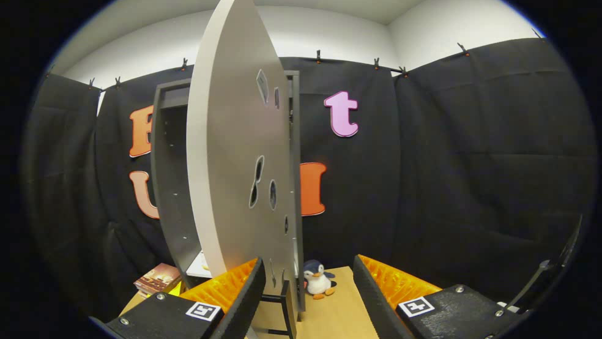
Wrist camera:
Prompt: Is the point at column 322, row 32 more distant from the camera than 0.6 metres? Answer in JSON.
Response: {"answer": true}

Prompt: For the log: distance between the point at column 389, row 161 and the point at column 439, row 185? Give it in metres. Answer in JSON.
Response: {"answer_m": 0.345}

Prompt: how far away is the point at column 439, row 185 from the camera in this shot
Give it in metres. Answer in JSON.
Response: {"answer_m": 0.833}

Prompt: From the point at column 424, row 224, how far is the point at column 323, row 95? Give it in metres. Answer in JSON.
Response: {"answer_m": 0.993}

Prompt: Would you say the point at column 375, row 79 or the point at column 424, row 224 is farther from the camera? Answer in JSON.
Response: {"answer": "point at column 375, row 79"}

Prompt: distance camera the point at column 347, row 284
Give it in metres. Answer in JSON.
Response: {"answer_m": 0.791}

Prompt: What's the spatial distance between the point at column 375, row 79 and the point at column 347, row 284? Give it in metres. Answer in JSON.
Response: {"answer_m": 1.308}

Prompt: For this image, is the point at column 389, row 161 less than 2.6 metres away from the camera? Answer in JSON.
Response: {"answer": true}

